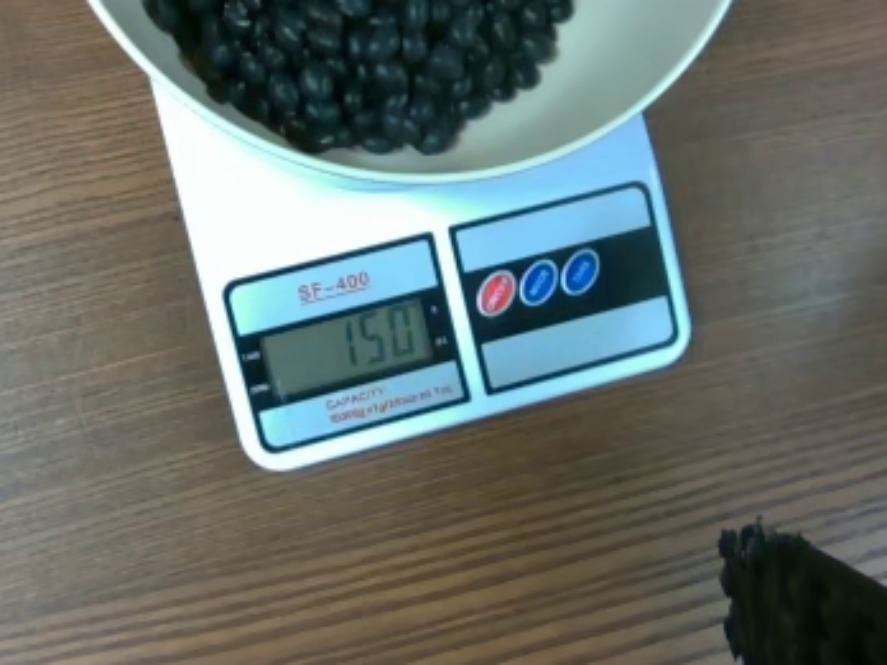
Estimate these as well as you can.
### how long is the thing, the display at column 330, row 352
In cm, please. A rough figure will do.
5 centimeters

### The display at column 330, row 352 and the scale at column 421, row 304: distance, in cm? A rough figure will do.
3 centimeters

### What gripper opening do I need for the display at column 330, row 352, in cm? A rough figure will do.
2 centimeters

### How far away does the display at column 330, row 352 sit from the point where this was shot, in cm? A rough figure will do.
26 centimeters

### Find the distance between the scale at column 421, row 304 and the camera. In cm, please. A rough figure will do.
26 centimeters

